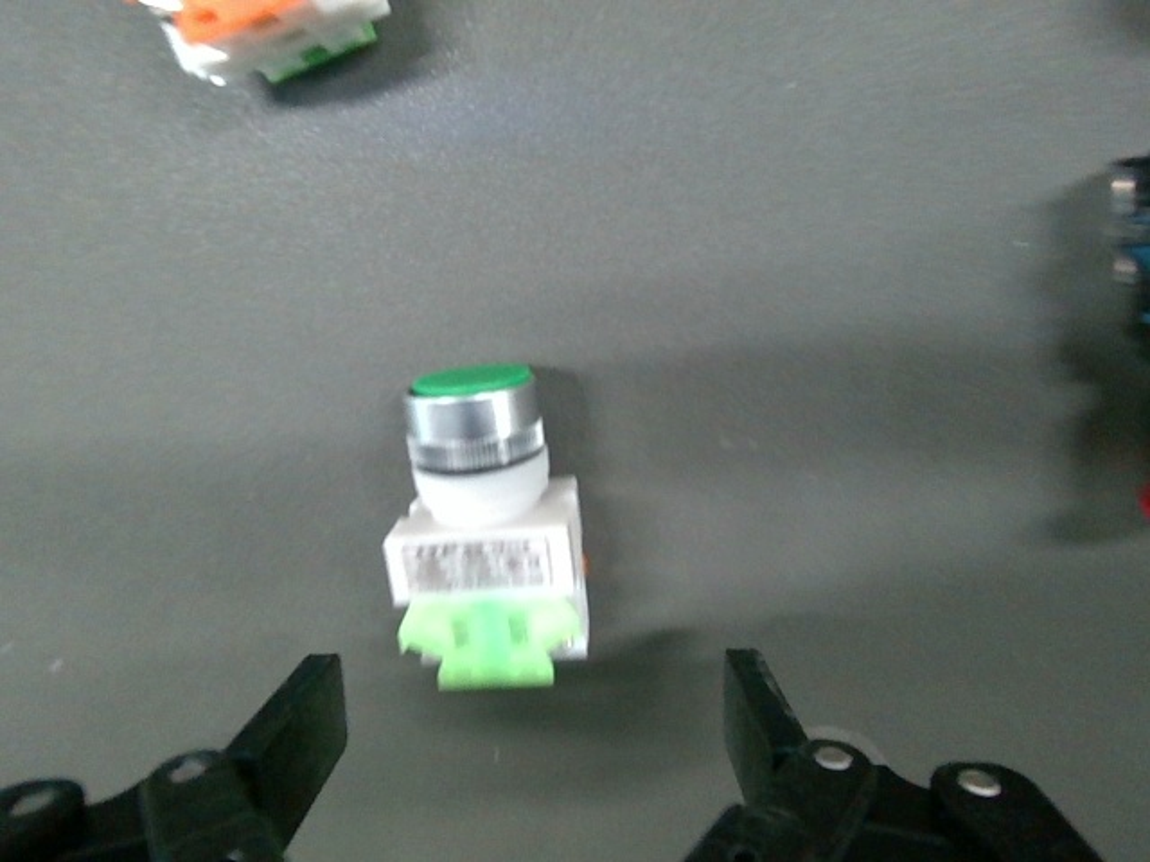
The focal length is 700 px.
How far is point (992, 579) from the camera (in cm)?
16.0
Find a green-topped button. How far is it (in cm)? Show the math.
Position in the image: (477, 378)
Edges: (411, 389), (531, 372)
Apparent span = sqrt((531 - 411)**2 + (389 - 372)**2) = 121 px
True span ~ 2.4 cm
Distance from the camera = focal length * true span / apparent span = 700 * 2.4 / 121 = 13.9 cm
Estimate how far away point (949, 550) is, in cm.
15.9
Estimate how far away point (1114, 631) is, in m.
0.16
